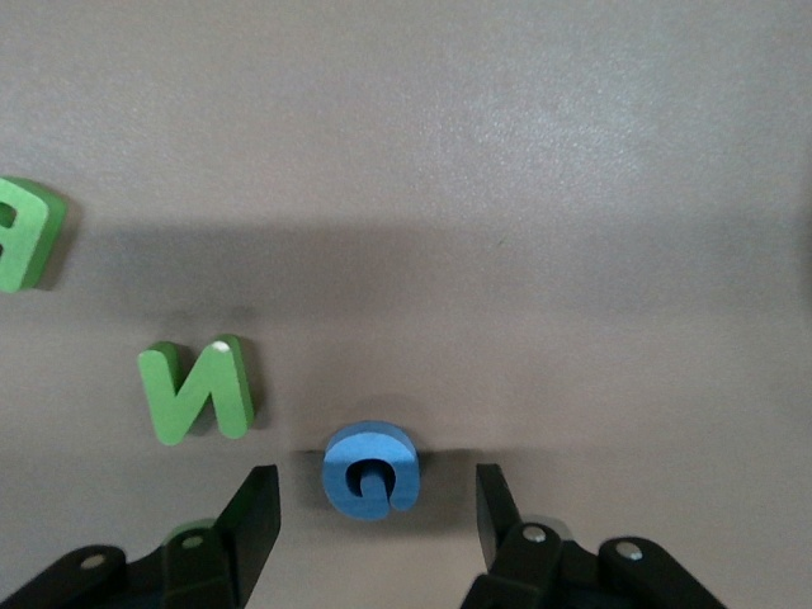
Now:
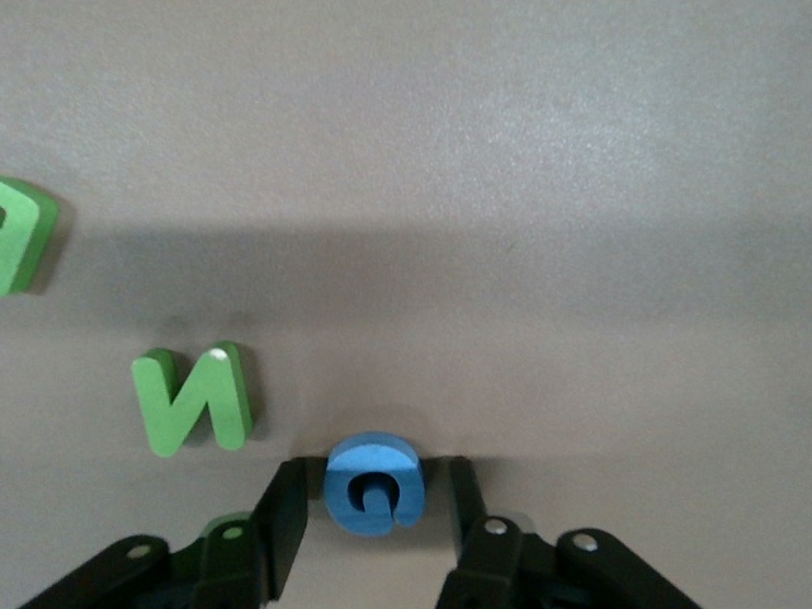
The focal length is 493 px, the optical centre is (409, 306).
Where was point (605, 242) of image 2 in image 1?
[591, 238]
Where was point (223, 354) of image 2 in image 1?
[226, 347]
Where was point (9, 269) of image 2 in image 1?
[20, 266]
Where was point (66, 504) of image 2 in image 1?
[76, 491]
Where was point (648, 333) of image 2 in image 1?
[633, 324]
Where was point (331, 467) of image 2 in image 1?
[330, 454]
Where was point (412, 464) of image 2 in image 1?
[408, 452]
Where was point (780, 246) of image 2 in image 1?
[759, 241]
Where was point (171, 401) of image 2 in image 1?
[176, 392]
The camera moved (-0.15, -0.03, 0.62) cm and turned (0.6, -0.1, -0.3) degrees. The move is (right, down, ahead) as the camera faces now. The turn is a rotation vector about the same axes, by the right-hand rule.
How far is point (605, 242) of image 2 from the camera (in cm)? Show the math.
Same point in image 1: (591, 238)
Lens distortion: small
With the camera's turn undone = (591, 238) rotated by (-0.6, 0.1, 0.3) degrees = (592, 244)
Parallax in x = 592 - 605 = -13 px
Pixels from centre = 592 - 409 = 183 px
Depth = (focal length · move right - pixels from centre · move ahead) / parallax = (493 · (-0.15) - 183 · 0.62) / (-13) = (-73.95 - 113.46) / (-13) = -187.41 / (-13) = 14.4 cm
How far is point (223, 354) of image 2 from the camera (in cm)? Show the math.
Same point in image 1: (226, 347)
Lens distortion: small
With the camera's turn undone = (226, 347) rotated by (-0.6, 0.1, 0.3) degrees = (227, 351)
Parallax in x = 227 - 223 = 4 px, too small to triangulate
Depth ≈ 13.9 cm
